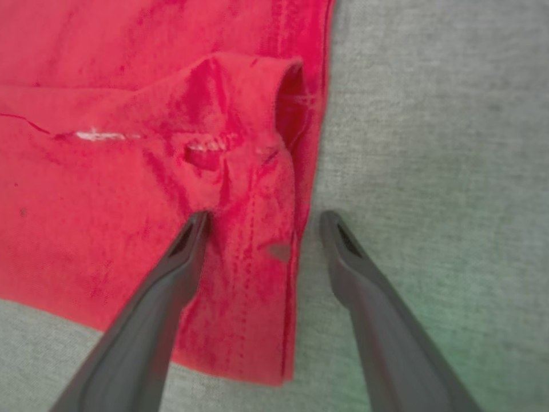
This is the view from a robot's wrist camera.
- Estimate, in the real 3D scene, the distance from the surface at (x=495, y=32) to the surface at (x=453, y=306). Tell me briefly.
- That's roughly 84 millimetres.
- Please tell me the depth of the surface at (x=124, y=257) as seen from the camera. Tell me briefly.
- Roughly 110 millimetres.
- Depth reading at the surface at (x=216, y=37)? Tell me briefly.
- The depth is 98 millimetres.
- quick q: the surface at (x=441, y=261) under 180 millimetres from the cam?
- Yes
- Looking at this photo, is the surface at (x=5, y=48) or the surface at (x=453, y=306) farther from where the picture was taken? Tell me briefly.
- The surface at (x=5, y=48) is more distant.
- is the surface at (x=495, y=32) further away than 200 millimetres from cam
- No
- Say how far the surface at (x=5, y=48) is from the surface at (x=124, y=257). Tell me briefly.
- I'd say 120 millimetres.
